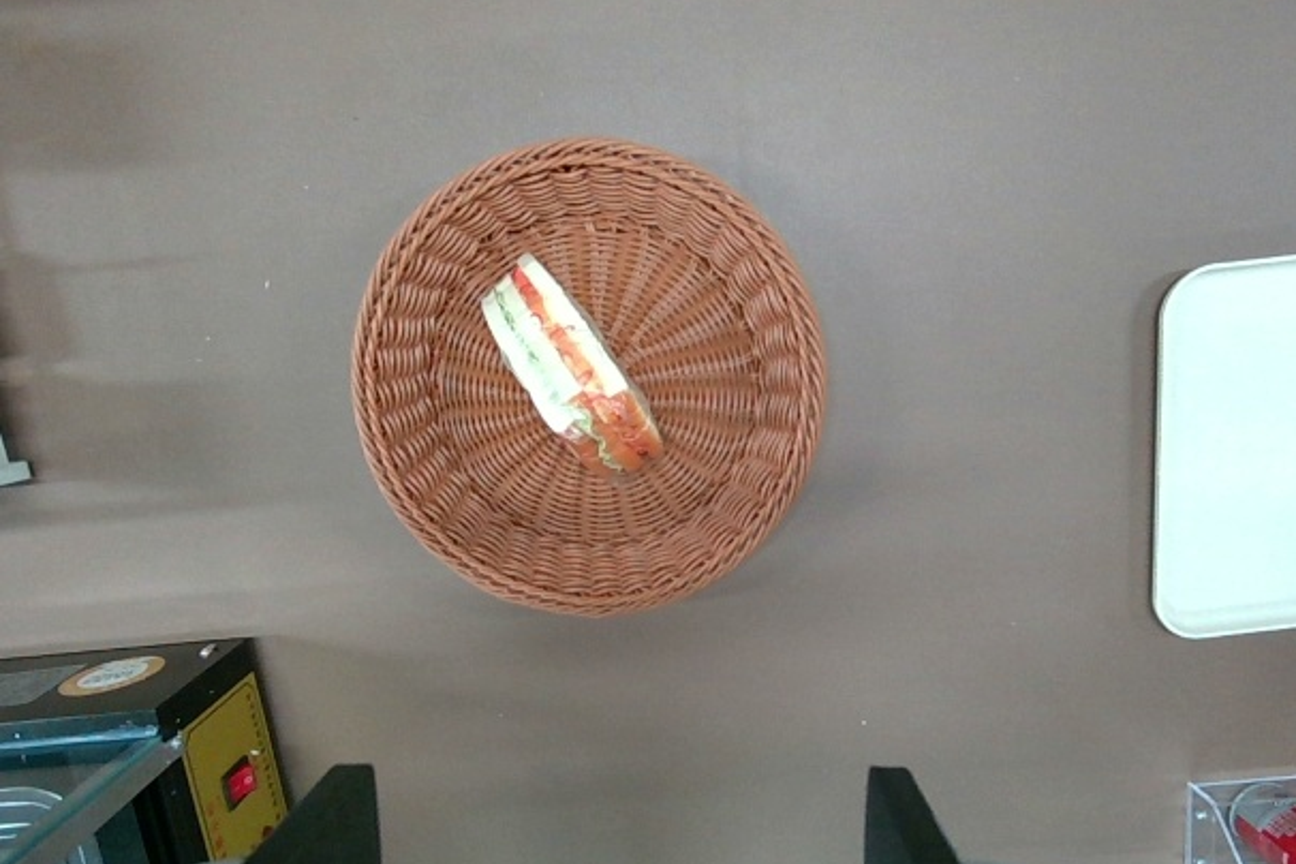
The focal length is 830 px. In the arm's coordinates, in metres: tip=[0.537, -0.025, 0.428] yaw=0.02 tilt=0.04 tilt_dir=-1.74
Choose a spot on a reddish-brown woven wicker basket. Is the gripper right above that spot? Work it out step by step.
Reddish-brown woven wicker basket: at (691, 287)
Where the gripper would land: (673, 465)
Gap right in the picture: about 0.014 m
Gap up in the picture: about 0.118 m
Picture right, in the arm's axes = (cos(yaw), sin(yaw)) = (cos(0.02), sin(0.02)) = (1.000, 0.020)
Picture up, in the arm's axes = (-sin(yaw), cos(yaw)) = (-0.020, 1.000)
Move = gap right * picture right + gap up * picture up = 0.014 * (1.000, 0.020) + 0.118 * (-0.020, 1.000) = (0.012, 0.118) m
Target = tip + move = (0.537, -0.025) + (0.012, 0.118) = (0.549, 0.093) m
Distance to move = sqrt(0.012^2 + 0.118^2) = 0.119 m
Lined up (within 0.02 m)? 0.119 >= 0.02, so no
